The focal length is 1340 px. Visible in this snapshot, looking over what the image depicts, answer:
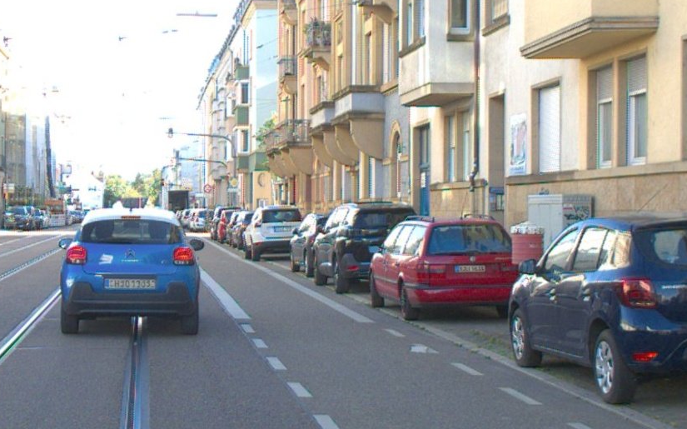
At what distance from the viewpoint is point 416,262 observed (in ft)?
63.2

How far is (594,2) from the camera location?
2060 cm

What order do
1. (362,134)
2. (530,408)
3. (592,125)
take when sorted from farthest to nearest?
1. (362,134)
2. (592,125)
3. (530,408)

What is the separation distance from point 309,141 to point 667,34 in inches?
1631

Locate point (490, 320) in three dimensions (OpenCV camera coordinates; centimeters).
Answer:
(206, 142, 1941)

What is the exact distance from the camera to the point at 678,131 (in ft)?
65.9

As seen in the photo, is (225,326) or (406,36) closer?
(225,326)

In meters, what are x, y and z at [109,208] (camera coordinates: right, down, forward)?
(-2.90, -0.07, 16.52)

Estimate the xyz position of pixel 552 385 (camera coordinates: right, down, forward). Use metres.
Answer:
(1.92, 1.51, 12.80)

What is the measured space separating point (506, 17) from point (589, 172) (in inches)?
244

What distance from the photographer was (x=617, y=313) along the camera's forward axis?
1142 centimetres

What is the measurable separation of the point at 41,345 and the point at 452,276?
6609 millimetres

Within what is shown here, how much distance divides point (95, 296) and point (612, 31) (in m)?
9.40

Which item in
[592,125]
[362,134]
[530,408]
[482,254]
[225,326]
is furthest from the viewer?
[362,134]

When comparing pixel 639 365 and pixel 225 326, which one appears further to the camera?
pixel 225 326

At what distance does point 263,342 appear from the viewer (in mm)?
15545

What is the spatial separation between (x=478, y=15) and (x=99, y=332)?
17.0 meters

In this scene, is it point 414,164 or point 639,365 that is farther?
point 414,164

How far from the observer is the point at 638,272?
11338mm

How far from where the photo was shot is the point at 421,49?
32.6 m

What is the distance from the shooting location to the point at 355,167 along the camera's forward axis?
161 ft

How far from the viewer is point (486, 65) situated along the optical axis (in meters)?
30.8

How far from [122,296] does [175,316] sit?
924 millimetres
